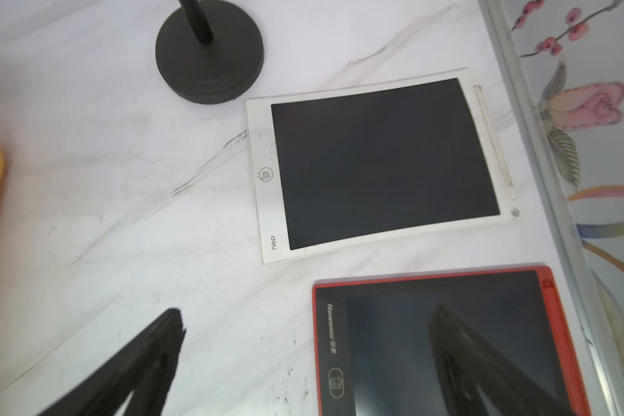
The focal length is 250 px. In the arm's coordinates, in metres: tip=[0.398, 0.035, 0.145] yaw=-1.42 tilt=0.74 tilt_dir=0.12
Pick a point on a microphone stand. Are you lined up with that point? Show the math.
Microphone stand: pixel (209, 52)
Where the gripper would land, going straight down: (298, 289)
Gap right in the picture ≈ -0.096 m
Gap up in the picture ≈ 0.217 m
Picture right, in the arm's axes = (cos(yaw), sin(yaw)) = (cos(-1.42), sin(-1.42)) = (0.150, -0.989)
Picture up, in the arm's axes = (-sin(yaw), cos(yaw)) = (0.989, 0.150)
Move = gap right × picture right + gap up × picture up = -0.096 × (0.150, -0.989) + 0.217 × (0.989, 0.150) = (0.200, 0.127) m
Target = tip + move = (0.398, 0.035) + (0.200, 0.127) = (0.598, 0.162) m
Distance to move = √(0.200² + 0.127²) = 0.237 m
Lined up (within 0.02 m)? 0.237 ≥ 0.02, so no
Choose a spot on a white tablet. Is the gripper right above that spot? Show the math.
White tablet: pixel (377, 163)
Where the gripper would land, going straight down: (298, 289)
Gap right in the picture ≈ 0.079 m
Gap up in the picture ≈ 0.114 m
Picture right, in the arm's axes = (cos(yaw), sin(yaw)) = (cos(-1.42), sin(-1.42)) = (0.150, -0.989)
Picture up, in the arm's axes = (-sin(yaw), cos(yaw)) = (0.989, 0.150)
Move = gap right × picture right + gap up × picture up = 0.079 × (0.150, -0.989) + 0.114 × (0.989, 0.150) = (0.125, -0.061) m
Target = tip + move = (0.398, 0.035) + (0.125, -0.061) = (0.523, -0.026) m
Distance to move = √(0.125² + (-0.061)²) = 0.139 m
Lined up (within 0.02 m)? 0.139 ≥ 0.02, so no
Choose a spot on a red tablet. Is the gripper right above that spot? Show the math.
Red tablet: pixel (446, 338)
Where the gripper would land, going straight down: (298, 289)
Gap right in the picture ≈ 0.050 m
Gap up in the picture ≈ -0.001 m
Picture right, in the arm's axes = (cos(yaw), sin(yaw)) = (cos(-1.42), sin(-1.42)) = (0.150, -0.989)
Picture up, in the arm's axes = (-sin(yaw), cos(yaw)) = (0.989, 0.150)
Move = gap right × picture right + gap up × picture up = 0.050 × (0.150, -0.989) + (-0.001) × (0.989, 0.150) = (0.007, -0.050) m
Target = tip + move = (0.398, 0.035) + (0.007, -0.050) = (0.405, -0.015) m
Distance to move = √(0.007² + (-0.050)²) = 0.050 m
Lined up (within 0.02 m)? 0.050 ≥ 0.02, so no
